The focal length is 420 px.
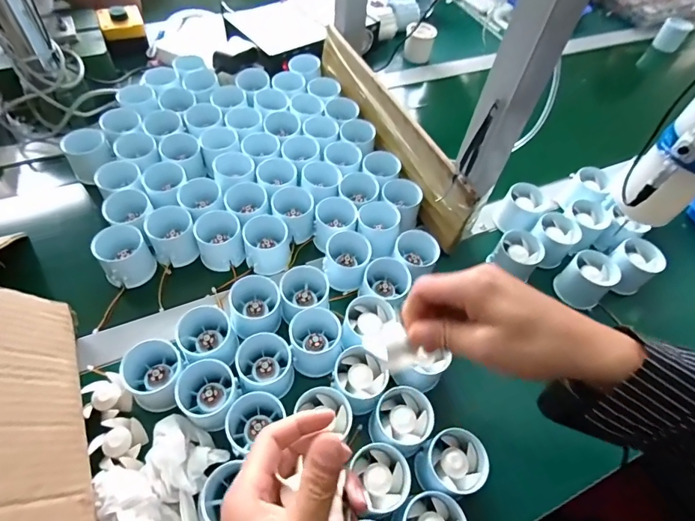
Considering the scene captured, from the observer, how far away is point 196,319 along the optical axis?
1.458ft

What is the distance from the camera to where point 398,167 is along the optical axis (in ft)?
1.889

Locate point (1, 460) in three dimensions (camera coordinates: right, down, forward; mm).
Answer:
(-228, 132, 277)

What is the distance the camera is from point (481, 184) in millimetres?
471

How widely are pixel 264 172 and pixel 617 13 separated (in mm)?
1028

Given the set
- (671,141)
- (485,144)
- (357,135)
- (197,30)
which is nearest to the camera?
(671,141)

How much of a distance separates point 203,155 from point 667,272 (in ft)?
2.309

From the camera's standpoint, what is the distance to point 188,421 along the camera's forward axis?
0.390 m

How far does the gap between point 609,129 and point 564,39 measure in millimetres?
948

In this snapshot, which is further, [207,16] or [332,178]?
[207,16]

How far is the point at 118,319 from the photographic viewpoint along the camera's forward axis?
485 millimetres

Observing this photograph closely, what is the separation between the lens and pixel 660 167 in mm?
344

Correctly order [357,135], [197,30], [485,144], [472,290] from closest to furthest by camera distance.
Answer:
[472,290], [485,144], [357,135], [197,30]

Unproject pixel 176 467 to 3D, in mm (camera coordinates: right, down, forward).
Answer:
(-140, 169, 342)

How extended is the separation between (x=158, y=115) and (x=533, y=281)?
22.22 inches

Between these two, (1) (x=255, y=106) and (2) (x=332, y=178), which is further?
(1) (x=255, y=106)

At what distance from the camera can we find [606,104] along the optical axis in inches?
43.52

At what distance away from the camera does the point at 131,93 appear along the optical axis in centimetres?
61.2

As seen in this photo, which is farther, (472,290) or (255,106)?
(255,106)

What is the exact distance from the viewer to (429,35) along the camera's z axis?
0.803 metres

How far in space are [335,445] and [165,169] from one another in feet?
1.467

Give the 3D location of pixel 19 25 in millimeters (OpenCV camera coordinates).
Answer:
(-424, -304, 542)

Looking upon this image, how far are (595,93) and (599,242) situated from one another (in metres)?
0.754
